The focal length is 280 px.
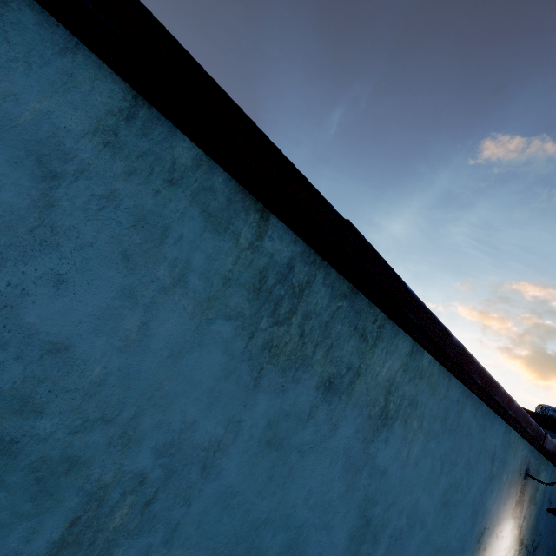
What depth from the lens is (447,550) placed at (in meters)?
3.00

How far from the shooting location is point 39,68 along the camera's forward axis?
102 cm

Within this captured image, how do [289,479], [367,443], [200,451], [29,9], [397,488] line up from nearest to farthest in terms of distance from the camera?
[29,9]
[200,451]
[289,479]
[367,443]
[397,488]

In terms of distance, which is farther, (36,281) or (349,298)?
(349,298)

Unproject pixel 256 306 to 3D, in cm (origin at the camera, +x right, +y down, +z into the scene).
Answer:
(-12, 16, 157)

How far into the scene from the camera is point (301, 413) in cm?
179

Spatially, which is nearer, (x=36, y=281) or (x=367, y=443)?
(x=36, y=281)

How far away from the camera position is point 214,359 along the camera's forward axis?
57.6 inches

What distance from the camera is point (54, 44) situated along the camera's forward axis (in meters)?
1.04

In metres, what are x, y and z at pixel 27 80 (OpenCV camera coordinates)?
(-0.91, -0.72, 1.01)

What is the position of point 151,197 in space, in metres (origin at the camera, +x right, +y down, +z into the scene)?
(-0.57, -0.36, 1.25)

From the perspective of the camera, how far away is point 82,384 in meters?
1.17

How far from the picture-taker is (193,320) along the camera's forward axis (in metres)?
1.39

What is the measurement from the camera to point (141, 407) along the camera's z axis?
1298 millimetres

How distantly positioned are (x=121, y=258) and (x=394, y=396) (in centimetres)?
224

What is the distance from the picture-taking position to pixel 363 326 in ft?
6.66

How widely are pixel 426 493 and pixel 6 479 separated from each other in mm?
3215

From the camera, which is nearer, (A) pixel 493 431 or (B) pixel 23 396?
(B) pixel 23 396

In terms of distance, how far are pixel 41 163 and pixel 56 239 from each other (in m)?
0.28

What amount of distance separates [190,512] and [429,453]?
2280 millimetres

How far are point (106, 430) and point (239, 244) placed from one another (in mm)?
1048

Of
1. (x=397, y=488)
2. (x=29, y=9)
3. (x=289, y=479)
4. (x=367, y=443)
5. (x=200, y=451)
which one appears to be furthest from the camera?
(x=397, y=488)

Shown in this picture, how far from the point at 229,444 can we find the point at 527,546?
19.8 ft
